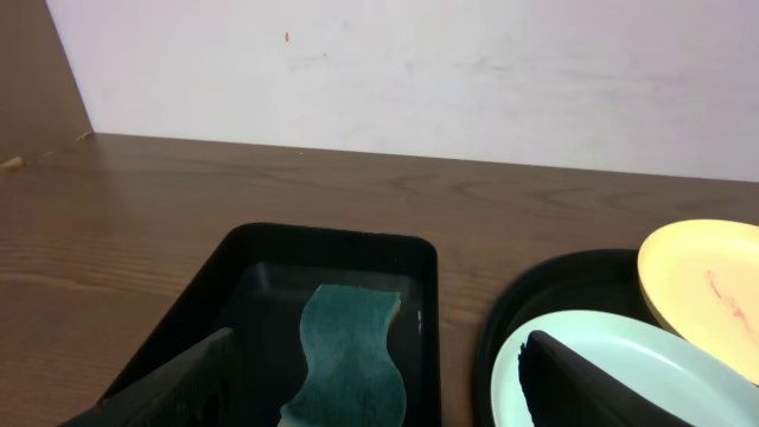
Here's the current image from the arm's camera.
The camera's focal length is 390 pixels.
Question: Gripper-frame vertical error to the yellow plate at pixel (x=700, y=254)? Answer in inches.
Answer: down: 4.7 in

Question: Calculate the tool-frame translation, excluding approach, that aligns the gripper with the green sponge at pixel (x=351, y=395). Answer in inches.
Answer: left: 0.7 in, down: 5.0 in

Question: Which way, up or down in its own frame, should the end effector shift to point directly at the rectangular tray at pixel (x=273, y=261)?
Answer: down

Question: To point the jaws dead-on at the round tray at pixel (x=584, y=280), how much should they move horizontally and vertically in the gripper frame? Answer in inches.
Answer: right: 7.7 in, down: 5.8 in

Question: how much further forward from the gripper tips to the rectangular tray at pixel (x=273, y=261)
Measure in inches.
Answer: around 9.7 in

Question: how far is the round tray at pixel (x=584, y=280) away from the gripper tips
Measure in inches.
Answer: around 13.3 in

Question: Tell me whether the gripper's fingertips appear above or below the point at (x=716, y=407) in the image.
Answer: above

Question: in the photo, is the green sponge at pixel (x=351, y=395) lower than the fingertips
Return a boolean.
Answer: true

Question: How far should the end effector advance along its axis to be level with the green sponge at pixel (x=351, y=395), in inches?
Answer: around 3.5 in

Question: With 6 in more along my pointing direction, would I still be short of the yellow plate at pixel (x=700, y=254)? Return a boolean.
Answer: true

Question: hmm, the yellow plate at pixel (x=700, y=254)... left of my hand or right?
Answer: right

